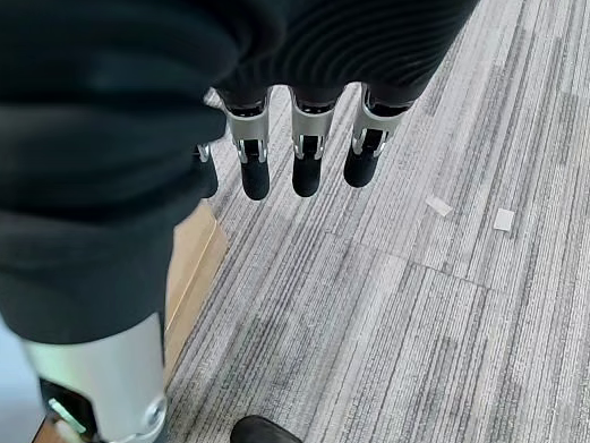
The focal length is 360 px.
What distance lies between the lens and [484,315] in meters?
0.55

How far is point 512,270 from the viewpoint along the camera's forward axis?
0.58 metres

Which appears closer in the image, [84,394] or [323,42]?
[84,394]

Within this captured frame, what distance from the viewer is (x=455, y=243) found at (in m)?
0.60

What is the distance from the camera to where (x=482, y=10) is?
84.0 centimetres

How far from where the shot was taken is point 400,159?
67.1 cm

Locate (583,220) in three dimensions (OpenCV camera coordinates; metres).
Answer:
(0.490, -0.001, 0.617)

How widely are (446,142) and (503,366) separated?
0.40m

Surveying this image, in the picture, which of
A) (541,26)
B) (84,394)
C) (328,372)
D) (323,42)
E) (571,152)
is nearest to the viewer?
(84,394)

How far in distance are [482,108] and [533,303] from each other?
382 millimetres

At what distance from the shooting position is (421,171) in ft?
2.16

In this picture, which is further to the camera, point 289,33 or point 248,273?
point 248,273

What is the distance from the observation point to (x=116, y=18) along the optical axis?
45 mm

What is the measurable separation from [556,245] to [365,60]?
0.66 metres

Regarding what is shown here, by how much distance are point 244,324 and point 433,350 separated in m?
0.29

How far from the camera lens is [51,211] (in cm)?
4.9

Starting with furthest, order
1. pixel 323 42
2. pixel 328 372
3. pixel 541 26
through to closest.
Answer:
pixel 541 26
pixel 328 372
pixel 323 42

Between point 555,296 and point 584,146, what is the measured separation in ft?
1.00

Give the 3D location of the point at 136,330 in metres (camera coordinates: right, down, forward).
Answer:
(-0.029, 0.020, 0.063)

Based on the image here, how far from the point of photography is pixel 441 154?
0.67 m

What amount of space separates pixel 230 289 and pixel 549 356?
495 mm

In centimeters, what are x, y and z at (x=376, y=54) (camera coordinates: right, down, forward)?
(1.9, -3.8, 8.7)
